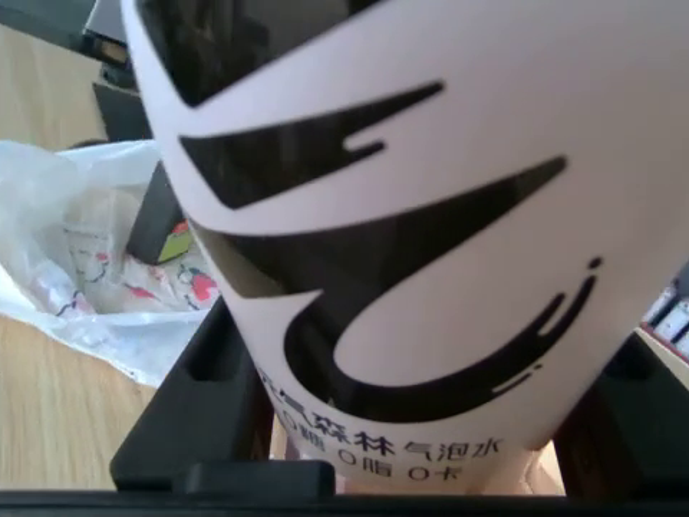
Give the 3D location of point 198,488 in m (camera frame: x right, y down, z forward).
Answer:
(-0.019, 0.031, 0.063)

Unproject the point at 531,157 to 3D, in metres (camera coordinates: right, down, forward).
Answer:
(0.017, -0.009, 0.043)

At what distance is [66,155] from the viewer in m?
0.434

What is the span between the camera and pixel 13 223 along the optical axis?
1.232ft

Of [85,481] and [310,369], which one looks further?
[85,481]

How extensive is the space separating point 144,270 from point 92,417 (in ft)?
0.566

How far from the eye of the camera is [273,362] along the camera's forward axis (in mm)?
70

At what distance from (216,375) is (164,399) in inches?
0.42

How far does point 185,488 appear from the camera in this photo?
0.063 metres

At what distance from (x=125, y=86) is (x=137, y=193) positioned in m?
0.461

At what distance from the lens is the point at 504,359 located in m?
0.059

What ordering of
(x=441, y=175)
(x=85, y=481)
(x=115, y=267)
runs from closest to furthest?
(x=441, y=175) < (x=85, y=481) < (x=115, y=267)

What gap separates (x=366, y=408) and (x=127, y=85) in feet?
3.030

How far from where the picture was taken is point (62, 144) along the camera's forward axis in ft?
1.923

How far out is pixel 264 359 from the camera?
0.072 meters

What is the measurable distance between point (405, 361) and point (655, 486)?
0.041 m

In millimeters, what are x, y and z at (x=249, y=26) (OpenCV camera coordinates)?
(-8, -21, 42)

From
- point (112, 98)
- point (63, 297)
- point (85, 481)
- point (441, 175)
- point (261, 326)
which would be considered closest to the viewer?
point (441, 175)

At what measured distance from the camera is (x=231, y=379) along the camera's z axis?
0.269 ft

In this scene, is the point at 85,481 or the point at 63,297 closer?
the point at 85,481

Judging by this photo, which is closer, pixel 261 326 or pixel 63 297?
pixel 261 326

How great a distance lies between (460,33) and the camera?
0.038 meters

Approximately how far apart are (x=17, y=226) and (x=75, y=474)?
8.32 inches
